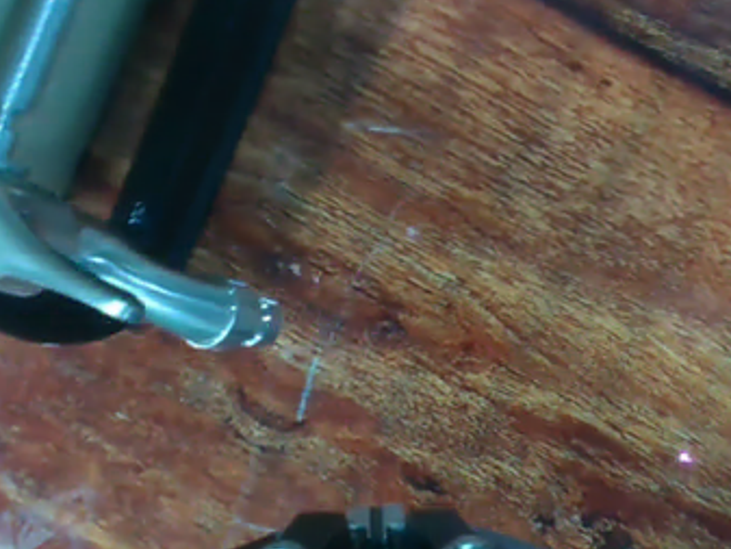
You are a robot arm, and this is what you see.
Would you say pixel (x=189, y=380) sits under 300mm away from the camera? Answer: Nope
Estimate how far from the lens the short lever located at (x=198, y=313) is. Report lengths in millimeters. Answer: 283
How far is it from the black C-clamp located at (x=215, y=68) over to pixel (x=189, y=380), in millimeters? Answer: 140
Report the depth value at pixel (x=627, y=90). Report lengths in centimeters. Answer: 42.3
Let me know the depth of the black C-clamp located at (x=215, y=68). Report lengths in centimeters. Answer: 39.7
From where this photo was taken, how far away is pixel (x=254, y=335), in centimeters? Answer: 29.7
